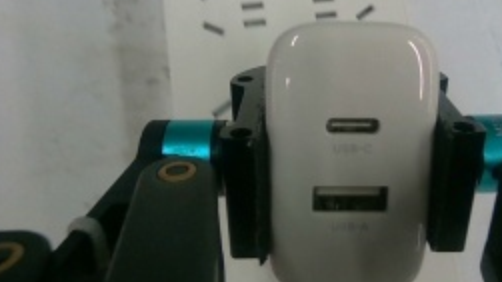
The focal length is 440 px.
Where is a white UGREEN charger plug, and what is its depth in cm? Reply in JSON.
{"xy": [351, 93], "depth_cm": 8.9}
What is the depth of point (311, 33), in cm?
8.8
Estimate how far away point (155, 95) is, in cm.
17.4
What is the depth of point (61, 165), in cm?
16.7
